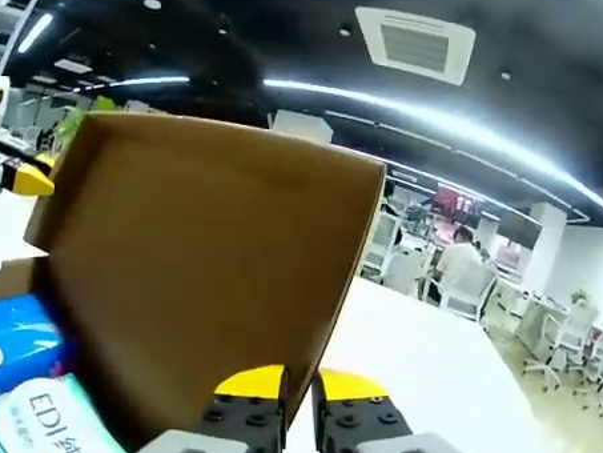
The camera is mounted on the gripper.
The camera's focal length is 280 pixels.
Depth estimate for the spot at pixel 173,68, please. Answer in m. 3.83 m
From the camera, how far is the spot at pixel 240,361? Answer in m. 0.14 m
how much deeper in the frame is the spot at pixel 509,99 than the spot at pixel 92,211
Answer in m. 1.88 m
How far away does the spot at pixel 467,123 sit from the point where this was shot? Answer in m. 3.06 m
